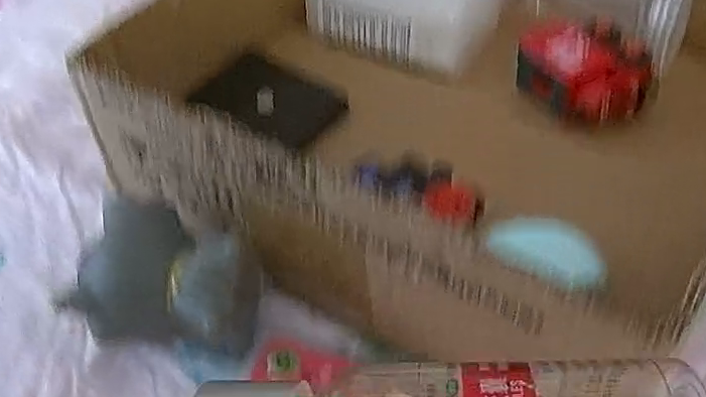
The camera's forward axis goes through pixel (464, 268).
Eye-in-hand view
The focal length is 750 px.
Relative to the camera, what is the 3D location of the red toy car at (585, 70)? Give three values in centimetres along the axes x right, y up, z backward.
(5.9, 8.7, -31.8)

